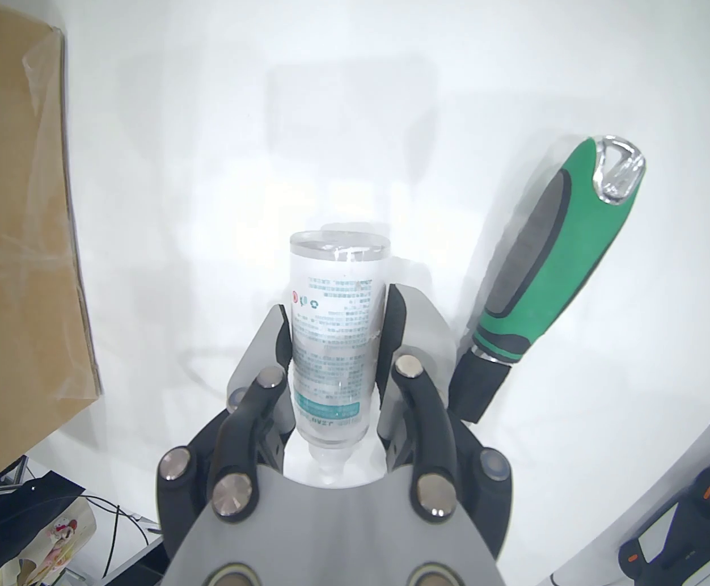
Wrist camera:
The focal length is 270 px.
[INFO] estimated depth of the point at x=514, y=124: 10.0 cm.
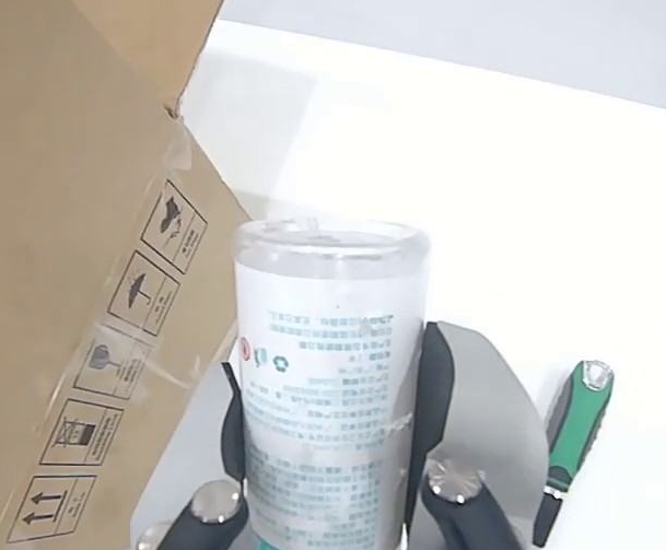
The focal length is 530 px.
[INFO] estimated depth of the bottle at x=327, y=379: 9.7 cm.
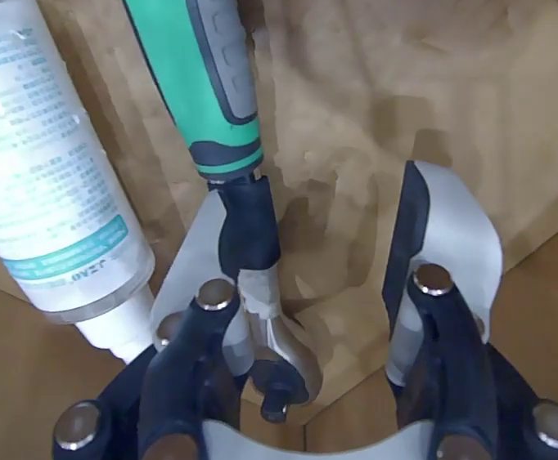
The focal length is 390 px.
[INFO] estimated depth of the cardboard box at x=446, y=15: 10.4 cm.
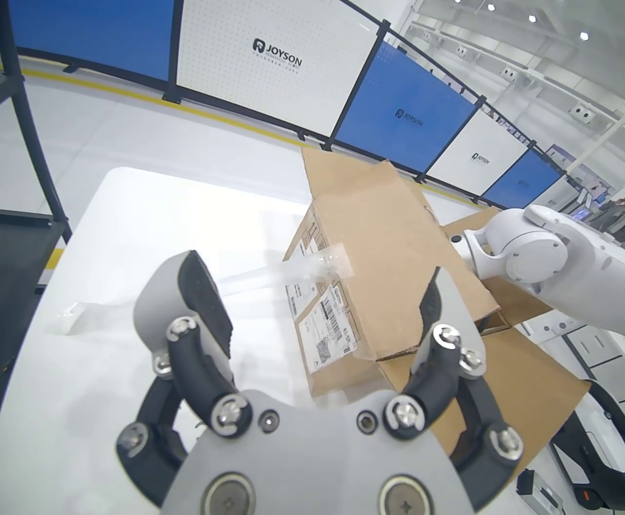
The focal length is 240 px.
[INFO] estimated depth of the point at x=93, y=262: 31.0 cm.
